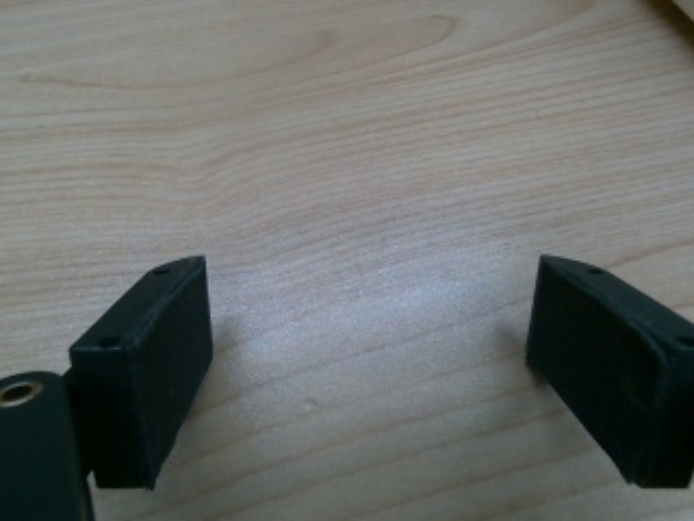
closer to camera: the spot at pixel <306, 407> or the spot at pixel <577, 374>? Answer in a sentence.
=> Of the spot at pixel <577, 374> and the spot at pixel <306, 407>, the one nearer the lens is the spot at pixel <577, 374>.
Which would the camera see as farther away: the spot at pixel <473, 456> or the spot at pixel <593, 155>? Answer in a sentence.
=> Of the spot at pixel <473, 456> and the spot at pixel <593, 155>, the one sitting further away is the spot at pixel <593, 155>.
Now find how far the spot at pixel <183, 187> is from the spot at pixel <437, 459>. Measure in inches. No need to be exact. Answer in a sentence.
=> Between the spot at pixel <437, 459> and the spot at pixel <183, 187>, the distance is 4 in.
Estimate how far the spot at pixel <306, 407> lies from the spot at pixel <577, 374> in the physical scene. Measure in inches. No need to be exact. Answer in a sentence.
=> The spot at pixel <577, 374> and the spot at pixel <306, 407> sit about 2 in from each other.
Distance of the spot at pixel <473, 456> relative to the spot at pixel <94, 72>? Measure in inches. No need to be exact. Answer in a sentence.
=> The spot at pixel <473, 456> lies at a distance from the spot at pixel <94, 72> of about 6 in.
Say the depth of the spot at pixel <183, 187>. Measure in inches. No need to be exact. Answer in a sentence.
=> The z-distance from the camera to the spot at pixel <183, 187> is 5 in.
